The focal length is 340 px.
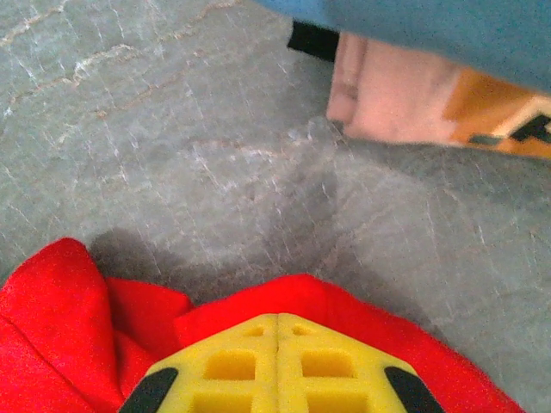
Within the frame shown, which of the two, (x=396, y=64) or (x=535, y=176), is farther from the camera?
(x=535, y=176)

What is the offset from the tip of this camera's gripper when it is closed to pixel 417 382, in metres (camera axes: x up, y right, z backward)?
(0.004, 0.024, 0.034)

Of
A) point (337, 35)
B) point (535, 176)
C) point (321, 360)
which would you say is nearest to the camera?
point (321, 360)

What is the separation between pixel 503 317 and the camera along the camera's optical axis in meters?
0.178

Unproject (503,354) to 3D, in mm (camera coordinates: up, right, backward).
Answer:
(-81, 120, -179)

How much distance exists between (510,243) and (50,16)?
0.289 m

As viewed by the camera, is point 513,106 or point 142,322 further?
point 142,322

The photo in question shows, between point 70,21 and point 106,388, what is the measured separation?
199 millimetres

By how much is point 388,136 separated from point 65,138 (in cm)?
18.2

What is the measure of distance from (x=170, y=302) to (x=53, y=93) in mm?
142

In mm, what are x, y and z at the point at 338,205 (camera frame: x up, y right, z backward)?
(-1, 33, -184)

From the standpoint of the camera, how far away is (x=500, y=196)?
17.7 cm

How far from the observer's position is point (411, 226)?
181mm

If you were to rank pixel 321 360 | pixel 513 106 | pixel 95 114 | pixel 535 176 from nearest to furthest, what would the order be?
1. pixel 321 360
2. pixel 513 106
3. pixel 535 176
4. pixel 95 114

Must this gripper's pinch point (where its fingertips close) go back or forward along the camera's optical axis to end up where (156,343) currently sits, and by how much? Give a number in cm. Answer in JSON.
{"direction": "forward", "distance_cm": 6.6}

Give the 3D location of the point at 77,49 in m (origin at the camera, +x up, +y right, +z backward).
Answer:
(0.090, -0.118, -0.195)

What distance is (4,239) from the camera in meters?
0.203

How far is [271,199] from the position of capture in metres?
0.187

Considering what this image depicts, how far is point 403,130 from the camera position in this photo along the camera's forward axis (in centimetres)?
14.5

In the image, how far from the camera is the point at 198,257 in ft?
0.630

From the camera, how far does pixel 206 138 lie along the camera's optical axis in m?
0.190

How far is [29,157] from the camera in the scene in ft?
0.655

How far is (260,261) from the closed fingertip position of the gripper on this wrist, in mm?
96

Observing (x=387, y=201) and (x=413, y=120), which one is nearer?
(x=413, y=120)

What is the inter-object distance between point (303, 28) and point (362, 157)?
2.78 inches

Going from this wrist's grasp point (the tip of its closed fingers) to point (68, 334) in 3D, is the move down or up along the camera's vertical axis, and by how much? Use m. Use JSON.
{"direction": "down", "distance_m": 0.020}

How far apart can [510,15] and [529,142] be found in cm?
9.6
